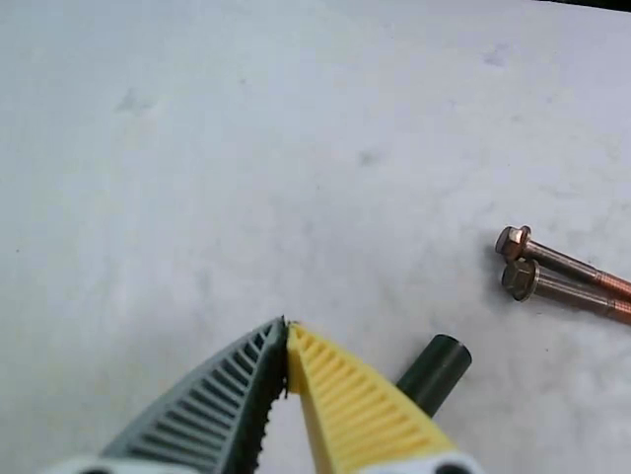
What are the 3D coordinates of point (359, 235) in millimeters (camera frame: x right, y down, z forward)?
(22, -1, 231)

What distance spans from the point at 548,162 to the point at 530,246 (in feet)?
0.27

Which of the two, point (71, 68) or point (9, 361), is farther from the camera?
point (71, 68)

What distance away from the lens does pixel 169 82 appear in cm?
29.8

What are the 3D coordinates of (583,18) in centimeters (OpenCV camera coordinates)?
(22.6, -18.6, 37.7)

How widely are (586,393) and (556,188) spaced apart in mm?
120

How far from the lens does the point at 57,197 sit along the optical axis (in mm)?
236

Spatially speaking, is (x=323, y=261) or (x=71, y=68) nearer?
(x=323, y=261)

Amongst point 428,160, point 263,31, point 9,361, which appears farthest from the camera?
point 263,31

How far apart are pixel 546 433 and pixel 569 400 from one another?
1.9 cm

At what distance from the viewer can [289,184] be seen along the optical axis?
25.0cm

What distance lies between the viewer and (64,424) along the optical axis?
0.17m

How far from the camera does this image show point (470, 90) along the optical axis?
1.013ft

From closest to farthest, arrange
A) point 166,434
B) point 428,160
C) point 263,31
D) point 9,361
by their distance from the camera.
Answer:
point 166,434 → point 9,361 → point 428,160 → point 263,31

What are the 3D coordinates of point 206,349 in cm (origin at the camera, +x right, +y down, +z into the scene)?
(-4.8, 4.8, 19.2)

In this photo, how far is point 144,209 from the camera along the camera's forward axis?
0.770 feet

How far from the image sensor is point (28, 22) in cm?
33.3

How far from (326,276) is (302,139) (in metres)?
0.10

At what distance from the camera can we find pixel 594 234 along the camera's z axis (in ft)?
0.79

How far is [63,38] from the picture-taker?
1.058 ft

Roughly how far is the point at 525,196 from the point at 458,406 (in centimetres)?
13.1

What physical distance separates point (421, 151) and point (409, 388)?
0.496 feet

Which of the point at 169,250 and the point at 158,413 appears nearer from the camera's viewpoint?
the point at 158,413
